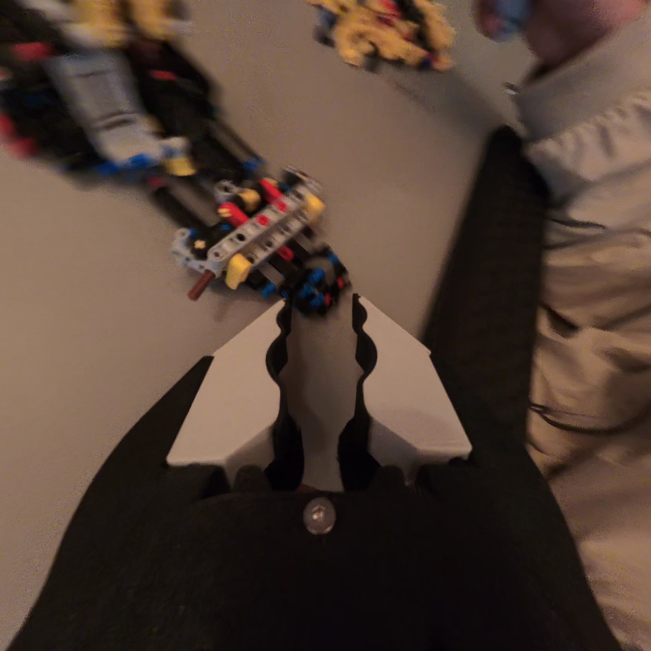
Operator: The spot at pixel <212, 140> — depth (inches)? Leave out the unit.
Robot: 5.9
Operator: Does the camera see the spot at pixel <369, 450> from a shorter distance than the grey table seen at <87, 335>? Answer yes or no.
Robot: Yes
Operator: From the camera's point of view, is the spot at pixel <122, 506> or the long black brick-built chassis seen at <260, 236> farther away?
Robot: long black brick-built chassis seen at <260, 236>
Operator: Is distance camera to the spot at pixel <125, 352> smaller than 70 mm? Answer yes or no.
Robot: No
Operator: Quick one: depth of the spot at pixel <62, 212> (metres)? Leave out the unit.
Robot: 0.128
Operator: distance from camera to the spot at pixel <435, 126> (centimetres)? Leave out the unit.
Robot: 28.9
